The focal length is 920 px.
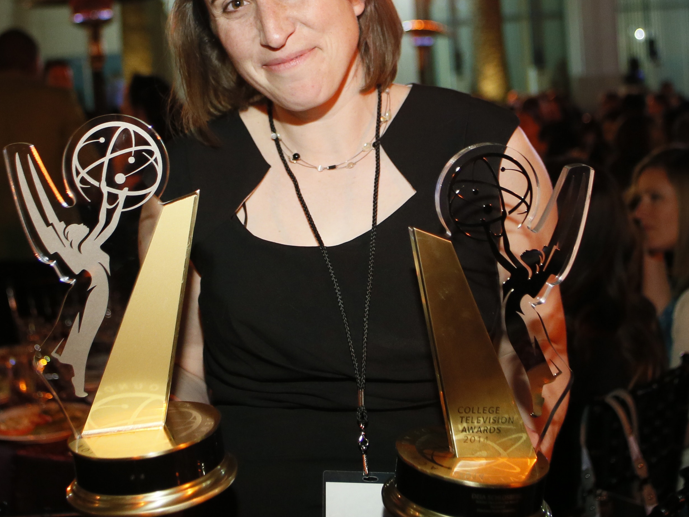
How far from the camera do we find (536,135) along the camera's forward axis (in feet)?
22.3

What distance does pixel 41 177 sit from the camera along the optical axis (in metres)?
1.09

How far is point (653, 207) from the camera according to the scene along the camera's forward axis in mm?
2986

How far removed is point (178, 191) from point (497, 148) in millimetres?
552

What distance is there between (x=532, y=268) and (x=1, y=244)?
358 cm

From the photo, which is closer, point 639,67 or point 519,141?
point 519,141

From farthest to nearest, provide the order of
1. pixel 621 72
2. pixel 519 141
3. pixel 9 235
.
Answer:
pixel 621 72 → pixel 9 235 → pixel 519 141

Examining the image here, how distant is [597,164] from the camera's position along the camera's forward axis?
453 cm

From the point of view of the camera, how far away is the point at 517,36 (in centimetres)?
1529

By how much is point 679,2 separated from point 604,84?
6.73 ft

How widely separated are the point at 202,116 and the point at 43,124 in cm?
305

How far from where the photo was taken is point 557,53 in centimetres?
1512

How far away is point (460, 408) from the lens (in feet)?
3.41

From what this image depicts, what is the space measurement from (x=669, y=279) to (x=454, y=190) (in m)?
2.87

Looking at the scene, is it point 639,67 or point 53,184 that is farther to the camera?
point 639,67

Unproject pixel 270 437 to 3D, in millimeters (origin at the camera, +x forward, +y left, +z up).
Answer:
(1318, 104, -252)

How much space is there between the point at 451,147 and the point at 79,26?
266 inches

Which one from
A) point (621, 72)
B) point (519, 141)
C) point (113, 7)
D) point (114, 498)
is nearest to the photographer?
point (114, 498)

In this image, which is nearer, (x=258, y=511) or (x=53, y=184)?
(x=53, y=184)

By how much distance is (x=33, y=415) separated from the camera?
239 cm

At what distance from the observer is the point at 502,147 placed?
1.05m

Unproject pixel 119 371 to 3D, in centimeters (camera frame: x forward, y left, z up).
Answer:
(111, 27, -13)

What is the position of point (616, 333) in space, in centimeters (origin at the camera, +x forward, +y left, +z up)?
(246, -72, -20)
